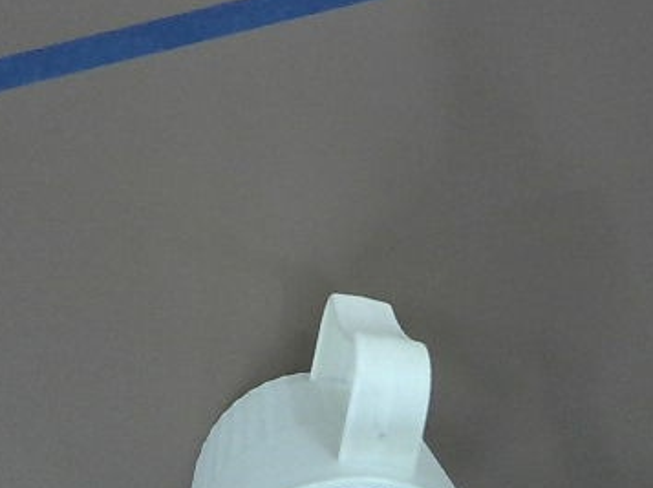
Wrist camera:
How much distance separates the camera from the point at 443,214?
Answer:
About 28 cm
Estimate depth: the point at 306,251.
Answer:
About 27 cm
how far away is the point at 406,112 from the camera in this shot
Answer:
About 27 cm
